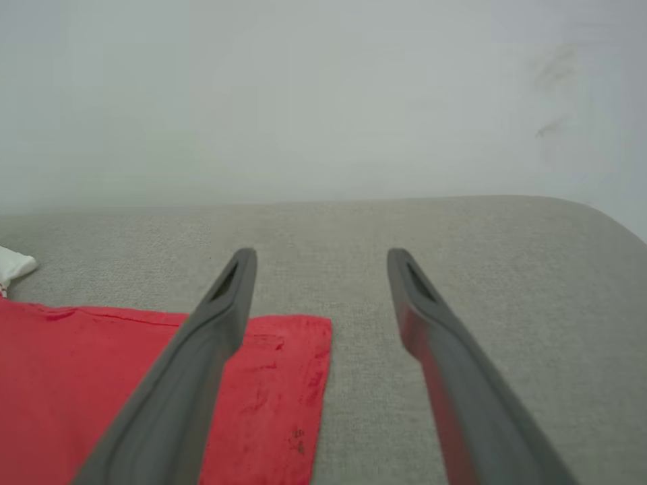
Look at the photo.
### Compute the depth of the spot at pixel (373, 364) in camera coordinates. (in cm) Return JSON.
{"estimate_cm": 21.5}

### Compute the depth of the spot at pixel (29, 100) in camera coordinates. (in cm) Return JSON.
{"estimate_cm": 50.0}

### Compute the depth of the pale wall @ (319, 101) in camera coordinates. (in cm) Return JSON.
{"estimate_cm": 49.3}

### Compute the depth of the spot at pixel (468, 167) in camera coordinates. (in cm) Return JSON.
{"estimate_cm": 54.8}

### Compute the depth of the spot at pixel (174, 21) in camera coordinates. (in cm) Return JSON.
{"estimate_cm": 43.4}

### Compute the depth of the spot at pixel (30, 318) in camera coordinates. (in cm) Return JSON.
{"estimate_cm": 25.3}

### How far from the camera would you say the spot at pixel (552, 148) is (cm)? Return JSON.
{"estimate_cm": 52.6}

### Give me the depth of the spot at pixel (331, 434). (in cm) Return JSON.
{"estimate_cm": 18.3}

